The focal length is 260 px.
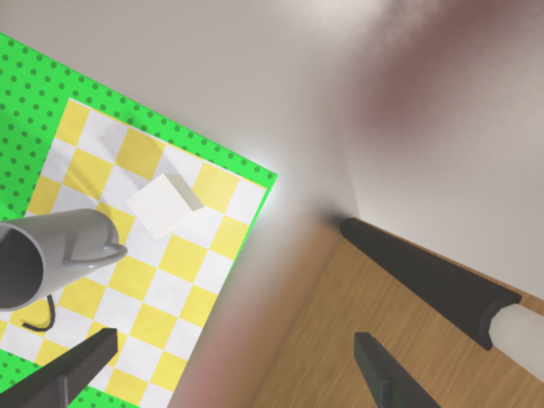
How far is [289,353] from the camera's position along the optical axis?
38.44 inches

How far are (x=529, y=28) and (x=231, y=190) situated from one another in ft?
4.35

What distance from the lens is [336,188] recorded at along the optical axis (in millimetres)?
1017

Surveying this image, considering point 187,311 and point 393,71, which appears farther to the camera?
point 393,71

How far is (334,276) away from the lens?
3.046 feet

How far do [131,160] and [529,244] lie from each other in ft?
4.57

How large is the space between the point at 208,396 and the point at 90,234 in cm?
110.3

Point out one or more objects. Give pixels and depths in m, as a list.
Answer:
- cube [165, 204]: 0.289 m
- mug [56, 251]: 0.247 m

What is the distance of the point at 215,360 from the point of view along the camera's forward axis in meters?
1.08

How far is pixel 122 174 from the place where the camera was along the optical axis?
0.34 metres

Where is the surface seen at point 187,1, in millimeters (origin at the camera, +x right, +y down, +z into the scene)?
(-305, -734, 956)

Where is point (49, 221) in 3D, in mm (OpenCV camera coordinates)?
(-223, 17, 265)

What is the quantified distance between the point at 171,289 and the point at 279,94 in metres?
0.84

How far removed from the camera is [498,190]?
101.7 cm

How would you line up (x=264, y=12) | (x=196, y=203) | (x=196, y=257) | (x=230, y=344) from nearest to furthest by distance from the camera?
(x=196, y=203) < (x=196, y=257) < (x=264, y=12) < (x=230, y=344)

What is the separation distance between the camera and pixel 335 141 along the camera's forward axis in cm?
100.1

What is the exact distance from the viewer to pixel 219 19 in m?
0.96

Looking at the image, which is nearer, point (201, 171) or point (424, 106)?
point (201, 171)
